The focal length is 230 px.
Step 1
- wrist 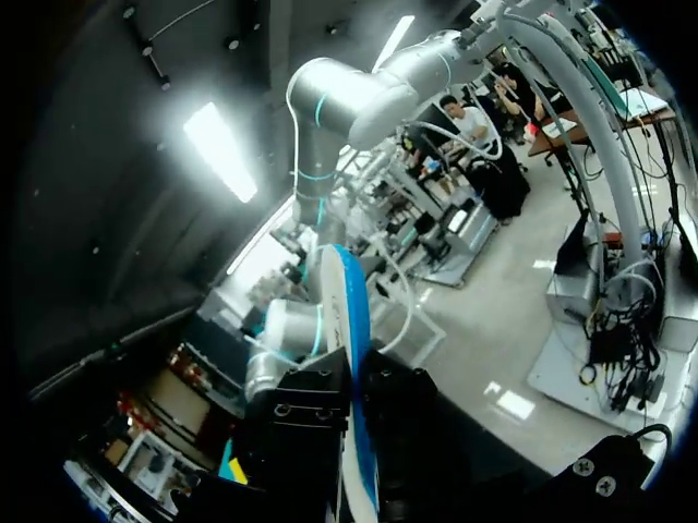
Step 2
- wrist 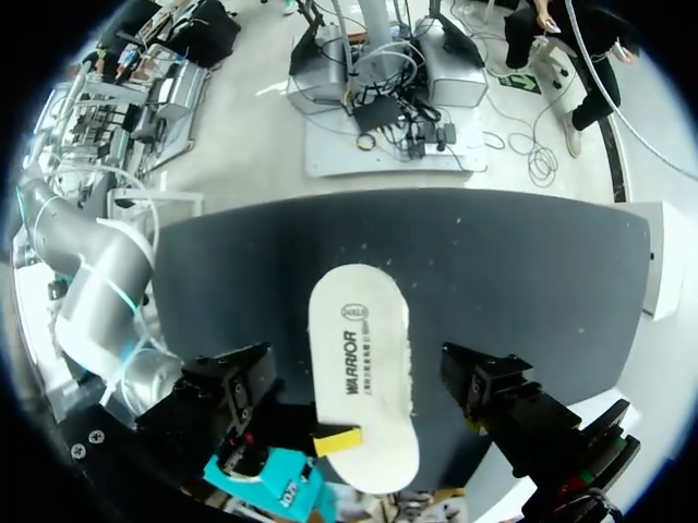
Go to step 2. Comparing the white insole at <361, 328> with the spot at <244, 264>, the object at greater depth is the spot at <244, 264>.
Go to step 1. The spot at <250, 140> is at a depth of 2.461 meters.
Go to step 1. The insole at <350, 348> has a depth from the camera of 0.101 meters.
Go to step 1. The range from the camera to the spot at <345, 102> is 0.264 meters.
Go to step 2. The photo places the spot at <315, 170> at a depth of 0.947 meters.
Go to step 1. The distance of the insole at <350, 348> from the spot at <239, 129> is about 2.959 meters.
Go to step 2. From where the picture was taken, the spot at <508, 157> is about 0.819 meters away.
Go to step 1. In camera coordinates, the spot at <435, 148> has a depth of 1.767 meters.
